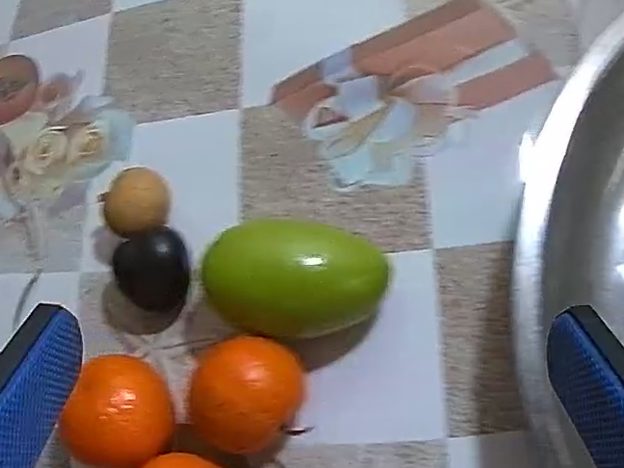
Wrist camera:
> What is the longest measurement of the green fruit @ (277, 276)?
5.6cm
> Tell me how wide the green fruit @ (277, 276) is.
3.6cm
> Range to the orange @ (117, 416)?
15.8cm
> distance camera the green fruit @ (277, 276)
16.6cm
